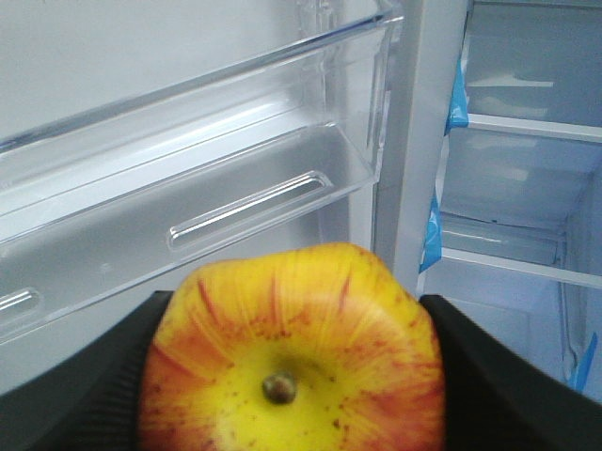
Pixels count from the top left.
Input: Check which of the apple near column 301, row 310 and pixel column 7, row 39 is farther from the camera.
Output: pixel column 7, row 39
Input: Work out how far pixel column 470, row 311 is from the camera's viewpoint. [m]
Output: 1.093
Input: What depth would a depth sensor at the camera report for pixel column 512, row 407? [m]
Output: 0.070
